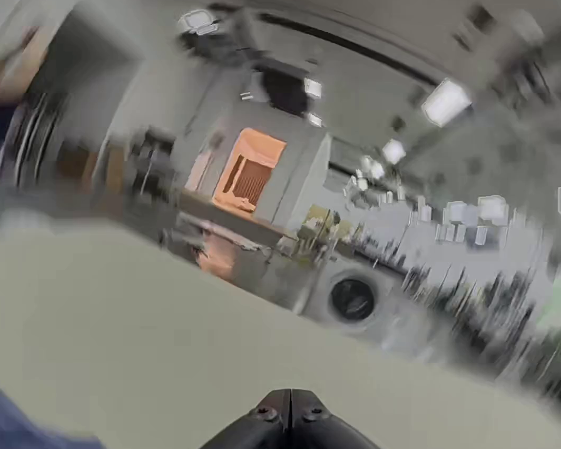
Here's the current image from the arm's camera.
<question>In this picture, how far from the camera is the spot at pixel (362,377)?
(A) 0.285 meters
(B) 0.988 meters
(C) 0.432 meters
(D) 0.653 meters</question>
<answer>(D)</answer>
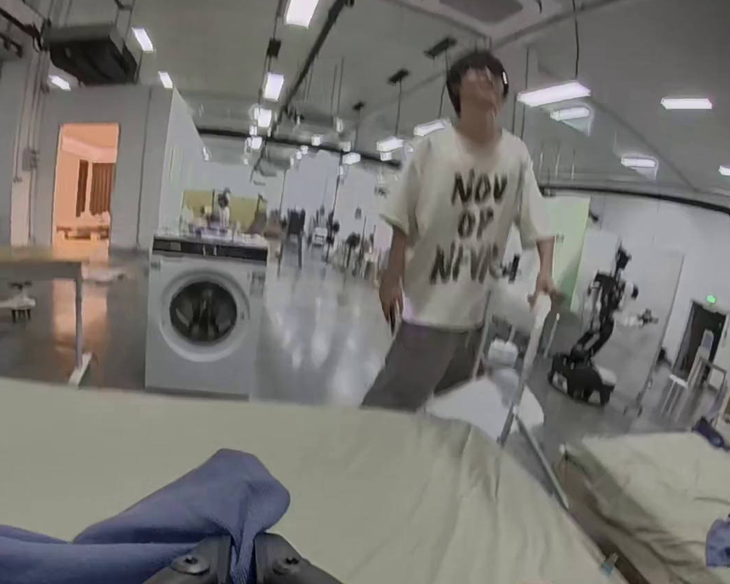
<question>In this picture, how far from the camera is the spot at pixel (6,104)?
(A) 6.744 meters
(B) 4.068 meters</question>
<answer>(B)</answer>
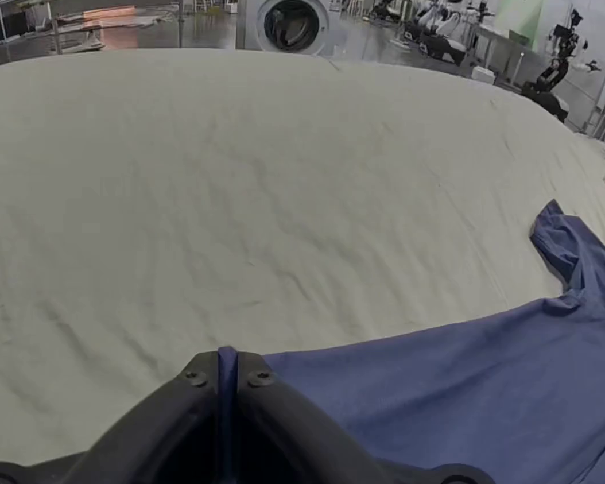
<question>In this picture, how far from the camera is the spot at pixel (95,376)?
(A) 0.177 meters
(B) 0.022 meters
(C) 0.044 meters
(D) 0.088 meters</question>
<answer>(A)</answer>
